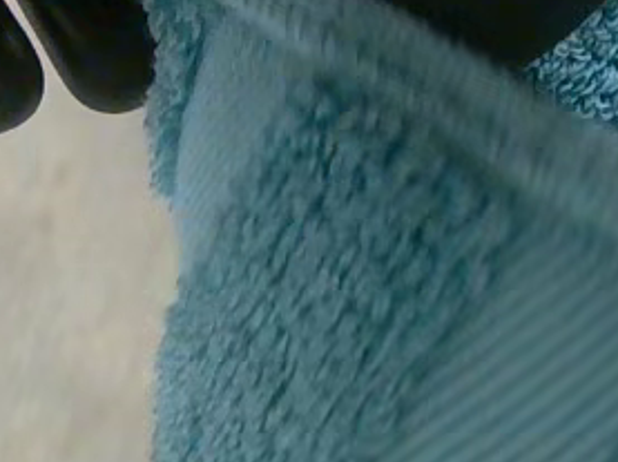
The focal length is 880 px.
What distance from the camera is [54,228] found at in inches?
25.14

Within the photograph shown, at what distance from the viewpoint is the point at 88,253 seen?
2.115ft

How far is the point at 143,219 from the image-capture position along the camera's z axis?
0.660m

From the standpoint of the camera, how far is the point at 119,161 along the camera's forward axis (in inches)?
25.97

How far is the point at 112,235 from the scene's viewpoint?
65.2 centimetres
